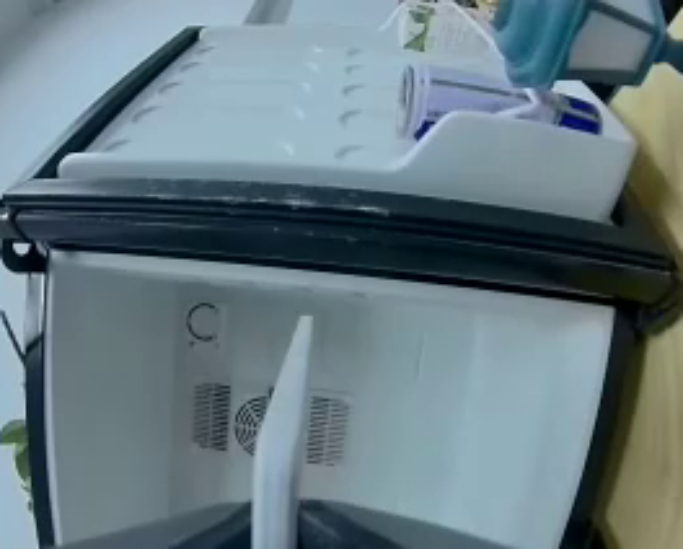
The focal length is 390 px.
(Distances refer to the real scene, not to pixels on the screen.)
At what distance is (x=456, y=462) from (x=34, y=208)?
1.590ft

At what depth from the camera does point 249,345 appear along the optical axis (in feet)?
1.50

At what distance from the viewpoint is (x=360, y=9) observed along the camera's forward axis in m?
2.08

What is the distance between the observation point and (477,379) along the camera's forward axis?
1.357 ft

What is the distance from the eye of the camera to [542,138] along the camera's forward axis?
0.19 metres

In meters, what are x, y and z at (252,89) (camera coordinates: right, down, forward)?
(-0.075, -0.164, 0.321)

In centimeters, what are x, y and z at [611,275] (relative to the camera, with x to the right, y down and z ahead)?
(16.0, -0.1, 21.2)

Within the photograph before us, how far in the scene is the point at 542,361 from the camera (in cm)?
29.6

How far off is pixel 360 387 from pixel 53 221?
0.36m

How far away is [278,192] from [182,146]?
0.333 feet

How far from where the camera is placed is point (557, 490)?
24.9 centimetres

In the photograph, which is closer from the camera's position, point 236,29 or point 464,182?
point 464,182

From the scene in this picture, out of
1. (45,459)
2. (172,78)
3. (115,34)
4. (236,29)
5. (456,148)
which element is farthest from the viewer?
(115,34)

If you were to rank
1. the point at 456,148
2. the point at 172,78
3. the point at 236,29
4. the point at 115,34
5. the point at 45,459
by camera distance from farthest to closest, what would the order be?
the point at 115,34 → the point at 236,29 → the point at 172,78 → the point at 45,459 → the point at 456,148

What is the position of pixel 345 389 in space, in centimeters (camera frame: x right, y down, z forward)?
(0.6, 13.7, 45.5)

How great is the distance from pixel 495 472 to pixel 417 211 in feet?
0.93

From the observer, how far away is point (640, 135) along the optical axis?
26.9cm

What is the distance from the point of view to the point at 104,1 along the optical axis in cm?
197.0

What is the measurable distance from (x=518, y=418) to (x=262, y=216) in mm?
278

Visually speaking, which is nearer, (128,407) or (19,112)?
(128,407)

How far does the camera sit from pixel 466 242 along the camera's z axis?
20.7 cm

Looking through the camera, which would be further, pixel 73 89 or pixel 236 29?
pixel 73 89

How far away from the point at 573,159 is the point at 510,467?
0.26 metres
